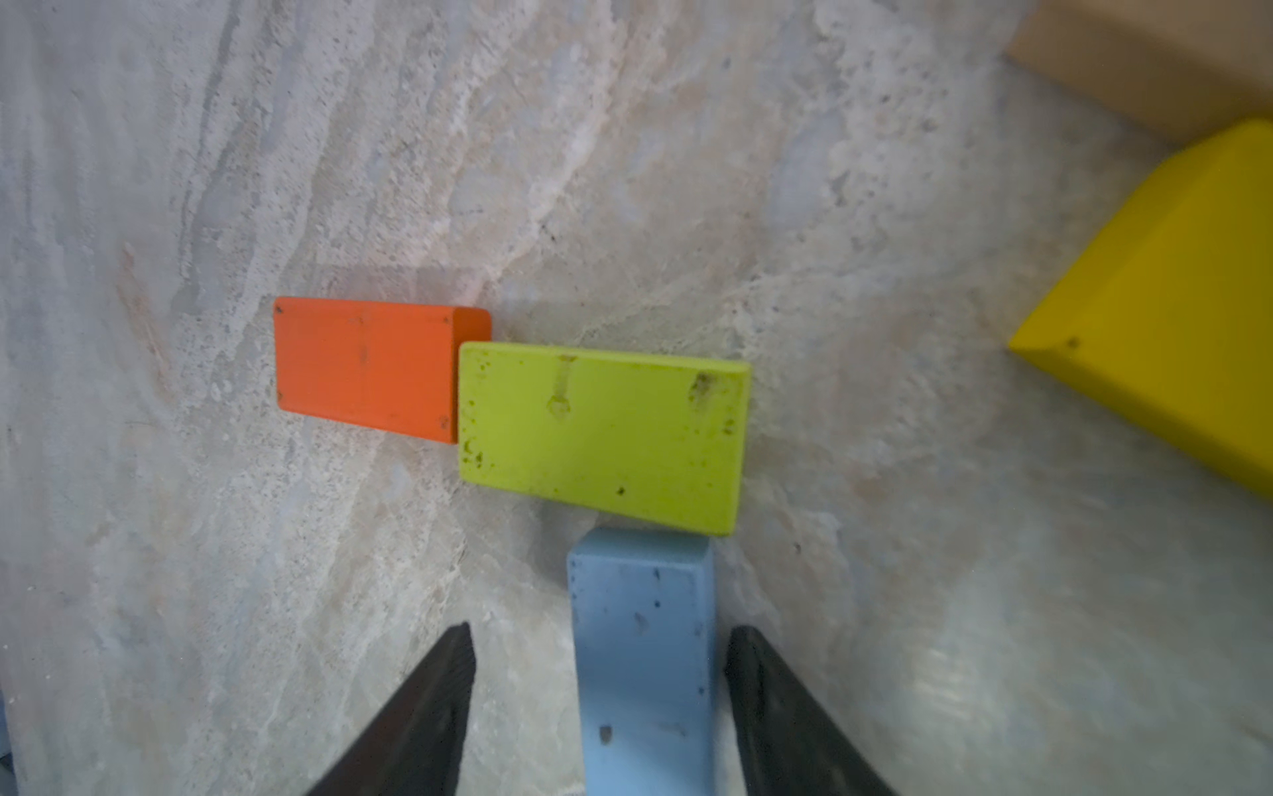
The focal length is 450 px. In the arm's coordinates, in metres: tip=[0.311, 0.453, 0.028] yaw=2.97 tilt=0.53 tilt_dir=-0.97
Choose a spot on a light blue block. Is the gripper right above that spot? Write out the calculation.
Light blue block: at (644, 655)
Spot straight below the gripper: (612, 650)
Offset right in the picture: about 0.007 m
Offset up in the picture: about 0.001 m
Picture right, in the arm's axes = (cos(yaw), sin(yaw)) = (cos(2.97), sin(2.97)) = (-0.985, 0.171)
Picture up, in the arm's axes = (-sin(yaw), cos(yaw)) = (-0.171, -0.985)
Move = offset right * picture right + offset up * picture up = 0.007 * (-0.985, 0.171) + 0.001 * (-0.171, -0.985) = (-0.007, 0.000) m
Goal = tip + move = (0.311, 0.453) + (-0.007, 0.000) = (0.304, 0.453) m
Distance to move = sqrt((-0.007)^2 + 0.000^2) = 0.007 m
Lined up (within 0.02 m)? 0.007 < 0.02, so yes
